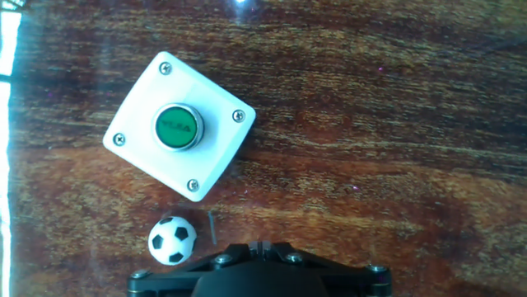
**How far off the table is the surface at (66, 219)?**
0 mm

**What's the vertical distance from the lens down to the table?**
306 mm

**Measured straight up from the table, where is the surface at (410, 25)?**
0 mm

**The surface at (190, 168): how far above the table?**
74 mm

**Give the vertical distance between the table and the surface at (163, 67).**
73 mm

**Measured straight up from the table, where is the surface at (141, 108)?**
74 mm

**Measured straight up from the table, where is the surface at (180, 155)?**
74 mm

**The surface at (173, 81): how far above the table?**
74 mm

